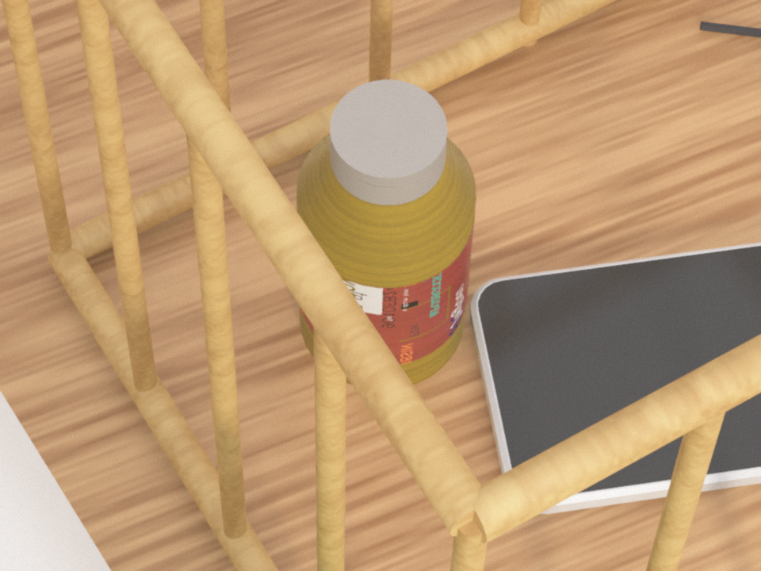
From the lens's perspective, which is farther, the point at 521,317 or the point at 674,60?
the point at 674,60

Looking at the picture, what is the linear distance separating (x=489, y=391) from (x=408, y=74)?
0.107 meters

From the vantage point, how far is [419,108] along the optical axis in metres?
0.632

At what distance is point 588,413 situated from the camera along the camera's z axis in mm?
692

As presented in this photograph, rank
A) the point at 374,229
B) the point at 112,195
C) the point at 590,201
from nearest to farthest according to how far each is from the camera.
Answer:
the point at 112,195, the point at 374,229, the point at 590,201

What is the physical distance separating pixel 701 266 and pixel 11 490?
1.399ft

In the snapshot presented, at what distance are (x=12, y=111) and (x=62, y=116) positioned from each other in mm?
15

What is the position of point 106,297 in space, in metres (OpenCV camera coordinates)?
(-0.078, 0.004, 0.706)

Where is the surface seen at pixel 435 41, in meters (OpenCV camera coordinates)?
(0.017, -0.075, 0.764)

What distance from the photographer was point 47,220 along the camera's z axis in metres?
0.696

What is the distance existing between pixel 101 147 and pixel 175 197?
14.1 cm

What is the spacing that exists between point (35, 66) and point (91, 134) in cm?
11.4

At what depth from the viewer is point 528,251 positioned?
727 mm

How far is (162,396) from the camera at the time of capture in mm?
689

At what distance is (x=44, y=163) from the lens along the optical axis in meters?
0.669

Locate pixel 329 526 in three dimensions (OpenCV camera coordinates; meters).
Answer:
(-0.011, 0.054, 0.553)

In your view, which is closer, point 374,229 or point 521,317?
point 374,229

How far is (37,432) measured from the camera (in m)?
0.695

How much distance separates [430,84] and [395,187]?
126mm

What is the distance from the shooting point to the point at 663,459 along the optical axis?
0.685 meters

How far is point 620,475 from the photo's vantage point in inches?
26.86

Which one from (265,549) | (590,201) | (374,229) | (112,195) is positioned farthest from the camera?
(590,201)
